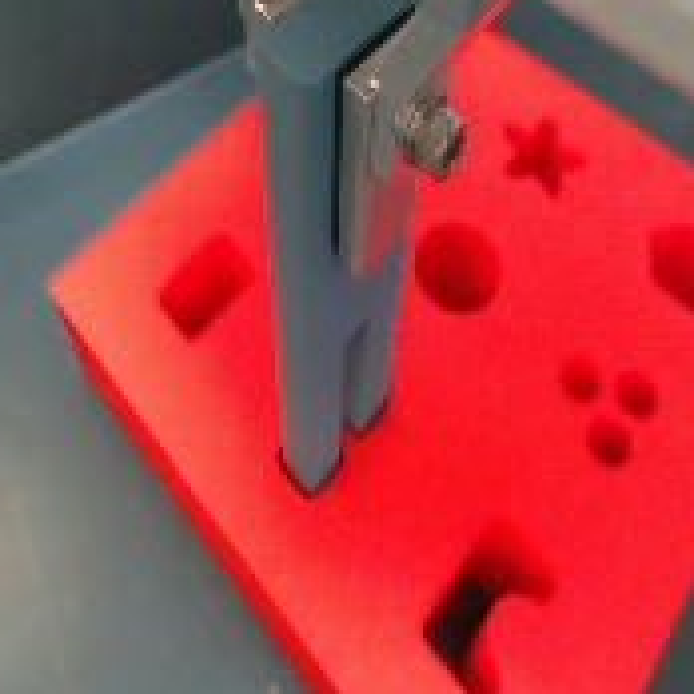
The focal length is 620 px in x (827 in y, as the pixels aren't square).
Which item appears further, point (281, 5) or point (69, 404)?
point (69, 404)

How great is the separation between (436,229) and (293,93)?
15.9 cm

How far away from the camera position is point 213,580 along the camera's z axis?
249 millimetres

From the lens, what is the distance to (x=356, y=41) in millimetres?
117

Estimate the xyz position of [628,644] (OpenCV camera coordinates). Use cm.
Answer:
(8.6, 6.8, 19.7)

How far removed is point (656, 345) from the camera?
24.4 centimetres

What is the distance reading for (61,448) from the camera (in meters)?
0.269

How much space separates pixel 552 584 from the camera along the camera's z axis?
20.6 centimetres

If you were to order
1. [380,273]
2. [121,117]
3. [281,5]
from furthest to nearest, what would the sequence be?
[121,117], [380,273], [281,5]

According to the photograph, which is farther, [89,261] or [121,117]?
[121,117]

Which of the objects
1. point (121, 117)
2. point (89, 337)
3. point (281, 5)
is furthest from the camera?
point (121, 117)

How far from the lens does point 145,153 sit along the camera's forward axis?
34.5 cm

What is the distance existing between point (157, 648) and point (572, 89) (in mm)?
264

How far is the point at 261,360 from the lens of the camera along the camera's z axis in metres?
0.234

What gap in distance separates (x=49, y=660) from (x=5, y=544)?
43 mm

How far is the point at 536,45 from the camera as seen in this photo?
0.378m

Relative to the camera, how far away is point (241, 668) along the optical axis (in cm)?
23.6

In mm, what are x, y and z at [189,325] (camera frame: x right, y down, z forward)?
(-69, -7, 267)

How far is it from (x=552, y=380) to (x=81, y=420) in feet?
0.657

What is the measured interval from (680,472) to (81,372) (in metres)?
0.248

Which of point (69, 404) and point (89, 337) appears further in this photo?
point (69, 404)

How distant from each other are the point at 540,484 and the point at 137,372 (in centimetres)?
14.7

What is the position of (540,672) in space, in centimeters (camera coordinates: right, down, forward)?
(5.8, 7.3, 19.2)
